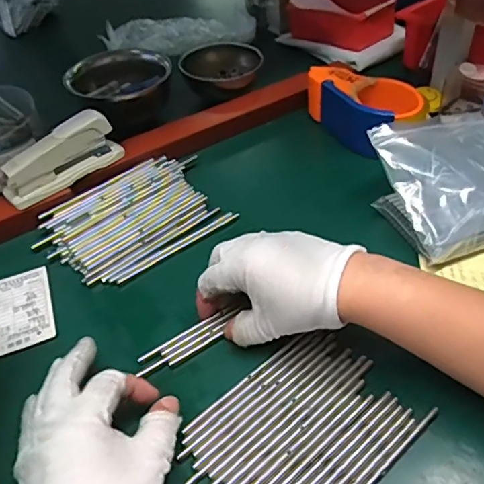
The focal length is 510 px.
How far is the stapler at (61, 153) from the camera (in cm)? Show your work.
Endpoints: (2, 191), (112, 128)
Actual size ≈ 12.9 cm
Apparent size = √((112 − 2)² + (191 − 128)²) = 127 px
Distance = focal length × actual size / apparent size = 510 × 12.9 / 127 = 51.8 cm
